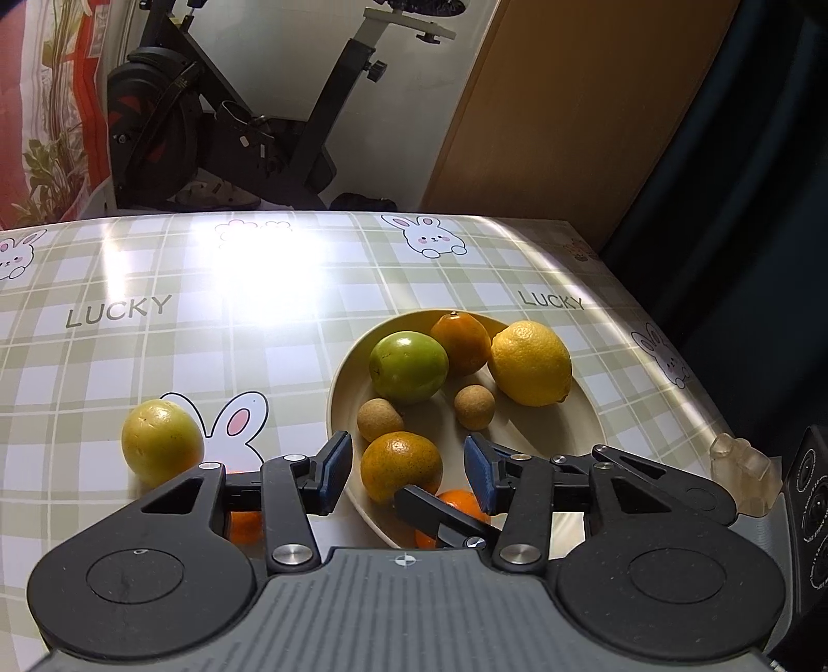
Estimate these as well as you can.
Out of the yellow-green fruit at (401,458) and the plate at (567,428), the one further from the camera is the plate.
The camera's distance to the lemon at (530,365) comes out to 24.2 cm.
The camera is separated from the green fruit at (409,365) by 22.3 cm.
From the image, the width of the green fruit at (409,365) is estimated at 4.7 cm.
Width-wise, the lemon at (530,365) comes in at 5.7 cm.
